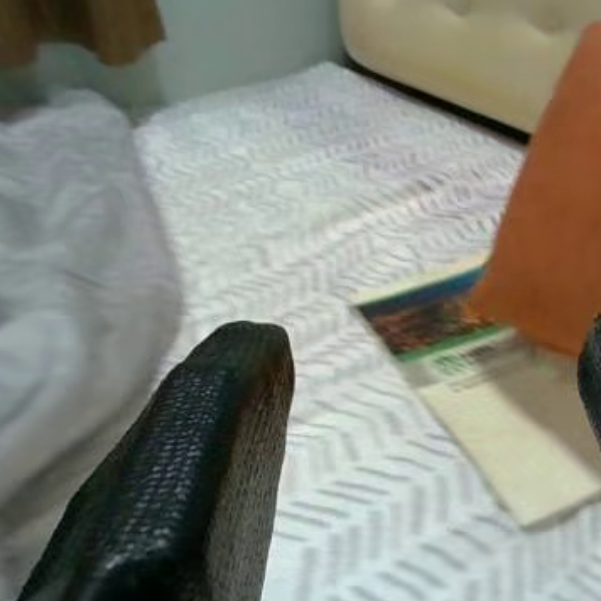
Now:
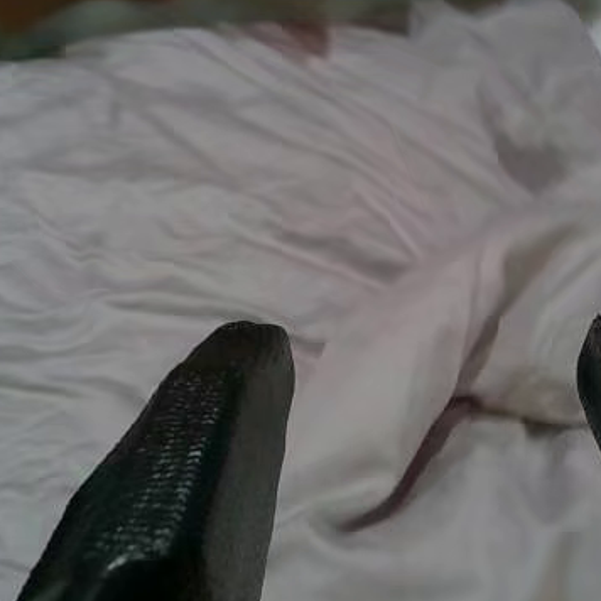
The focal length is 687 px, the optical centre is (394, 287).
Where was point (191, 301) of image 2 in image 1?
out of view
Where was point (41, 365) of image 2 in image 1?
out of view
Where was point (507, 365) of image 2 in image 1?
out of view
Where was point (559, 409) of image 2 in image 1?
out of view
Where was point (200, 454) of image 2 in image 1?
on the gripper
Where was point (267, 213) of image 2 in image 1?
out of view
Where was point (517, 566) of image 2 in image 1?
out of view
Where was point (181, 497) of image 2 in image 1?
on the gripper
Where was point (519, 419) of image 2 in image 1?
out of view
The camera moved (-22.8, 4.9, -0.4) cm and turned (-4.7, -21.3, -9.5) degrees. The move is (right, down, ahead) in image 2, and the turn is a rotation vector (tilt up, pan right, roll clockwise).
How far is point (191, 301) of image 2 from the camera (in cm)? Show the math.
Match in image 1: out of view, so can't triangulate
Depth ≈ 54.3 cm
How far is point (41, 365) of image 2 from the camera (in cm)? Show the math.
Match in image 1: out of view, so can't triangulate
Depth ≈ 49.9 cm
